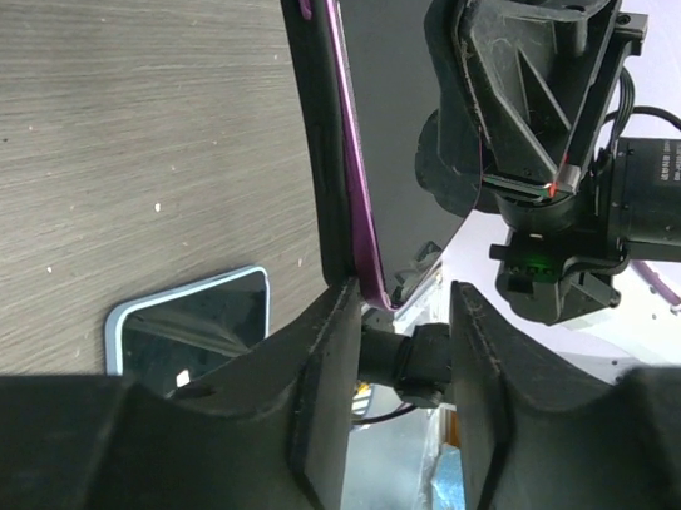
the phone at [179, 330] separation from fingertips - 292 mm
